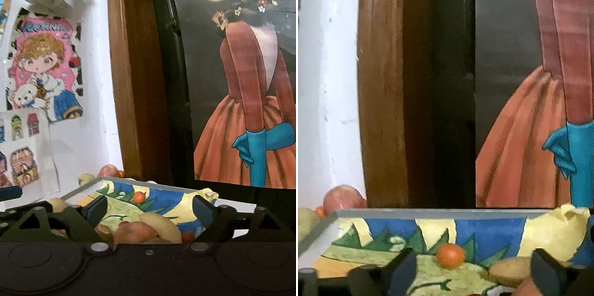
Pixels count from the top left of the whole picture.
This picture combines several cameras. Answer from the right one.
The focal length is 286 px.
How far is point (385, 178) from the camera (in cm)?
46.9
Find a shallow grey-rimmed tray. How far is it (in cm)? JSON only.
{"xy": [428, 213], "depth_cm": 39.4}
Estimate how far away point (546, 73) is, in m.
0.611
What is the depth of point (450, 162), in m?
0.685
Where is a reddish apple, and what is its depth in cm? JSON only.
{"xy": [342, 197], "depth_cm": 40.3}
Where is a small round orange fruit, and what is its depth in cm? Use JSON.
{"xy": [450, 255], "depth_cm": 31.3}
